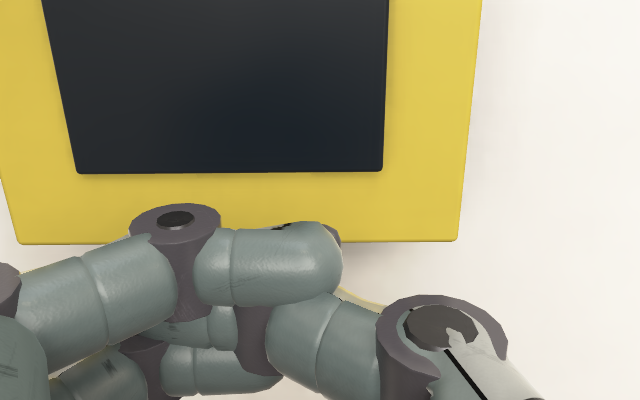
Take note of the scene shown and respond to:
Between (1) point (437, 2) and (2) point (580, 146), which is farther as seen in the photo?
(2) point (580, 146)

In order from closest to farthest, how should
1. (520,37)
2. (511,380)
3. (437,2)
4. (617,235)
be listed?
1. (511,380)
2. (437,2)
3. (520,37)
4. (617,235)

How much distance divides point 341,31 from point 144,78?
0.179 feet

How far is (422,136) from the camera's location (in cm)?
15.0

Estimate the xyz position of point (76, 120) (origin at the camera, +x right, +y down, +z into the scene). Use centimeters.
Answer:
(-6.8, -2.2, 14.5)

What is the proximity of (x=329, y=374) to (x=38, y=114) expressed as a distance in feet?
0.382

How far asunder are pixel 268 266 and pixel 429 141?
81mm

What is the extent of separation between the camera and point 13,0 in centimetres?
13.6

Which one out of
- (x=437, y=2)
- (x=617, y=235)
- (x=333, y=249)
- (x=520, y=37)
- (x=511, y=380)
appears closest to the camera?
(x=511, y=380)

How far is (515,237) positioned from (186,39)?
17.4 cm

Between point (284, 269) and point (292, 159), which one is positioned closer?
point (284, 269)

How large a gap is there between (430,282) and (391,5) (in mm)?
150

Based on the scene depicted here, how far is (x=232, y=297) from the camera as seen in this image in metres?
0.089

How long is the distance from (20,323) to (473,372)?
0.062 metres

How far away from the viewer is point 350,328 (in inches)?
3.25

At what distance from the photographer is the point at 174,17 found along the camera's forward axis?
0.441 feet

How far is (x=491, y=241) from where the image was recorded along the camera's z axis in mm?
242

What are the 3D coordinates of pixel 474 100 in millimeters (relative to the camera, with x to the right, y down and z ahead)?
(64, -41, 216)

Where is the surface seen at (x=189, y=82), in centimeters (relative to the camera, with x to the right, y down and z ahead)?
(-3.5, -3.2, 14.1)

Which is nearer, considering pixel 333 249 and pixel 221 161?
pixel 333 249

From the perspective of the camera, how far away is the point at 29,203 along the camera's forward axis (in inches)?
6.23

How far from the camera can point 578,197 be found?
23.3 centimetres

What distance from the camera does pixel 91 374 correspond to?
90 millimetres
